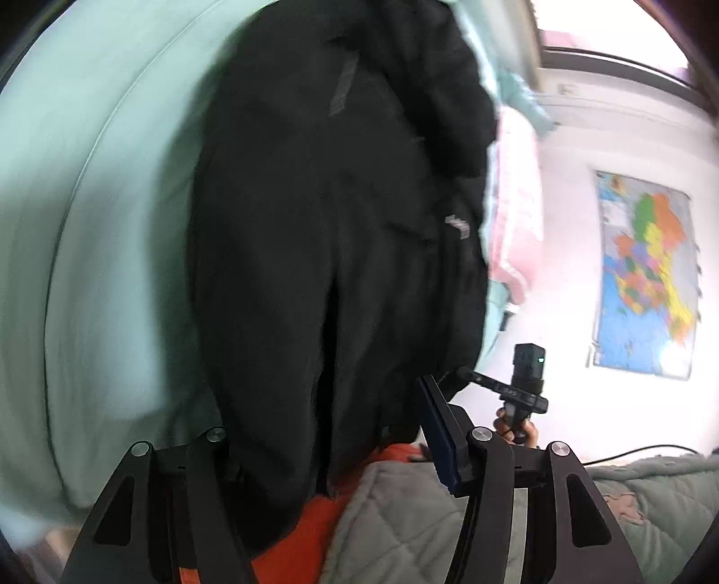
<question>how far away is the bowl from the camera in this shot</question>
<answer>I can't answer that: there isn't a bowl in the photo.</answer>
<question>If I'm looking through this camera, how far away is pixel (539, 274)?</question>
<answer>Approximately 102.8 centimetres.</answer>
